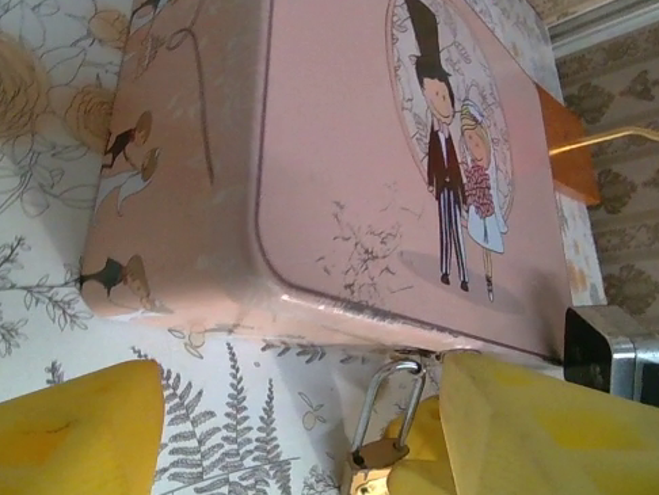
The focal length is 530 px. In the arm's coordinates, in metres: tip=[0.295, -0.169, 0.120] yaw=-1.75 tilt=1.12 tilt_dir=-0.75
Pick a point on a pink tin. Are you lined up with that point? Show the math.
Pink tin: pixel (369, 67)
Where the gripper would land if lowered straight down: (42, 397)
Offset right in the image ≈ 0.054 m
Offset up in the image ≈ 0.104 m
Image right, in the arm's axes = (cos(yaw), sin(yaw)) = (cos(-1.75), sin(-1.75)) = (-0.178, -0.984)
Image up, in the arm's axes = (-sin(yaw), cos(yaw)) = (0.984, -0.178)
Move = offset right * image right + offset up * image up = 0.054 * (-0.178, -0.984) + 0.104 * (0.984, -0.178) = (0.093, -0.072) m
Goal = tip + move = (0.295, -0.169) + (0.093, -0.072) = (0.388, -0.241) m
Length of the move = sqrt(0.093^2 + (-0.072)^2) = 0.118 m
Lined up (within 0.02 m)? 0.118 >= 0.02, so no
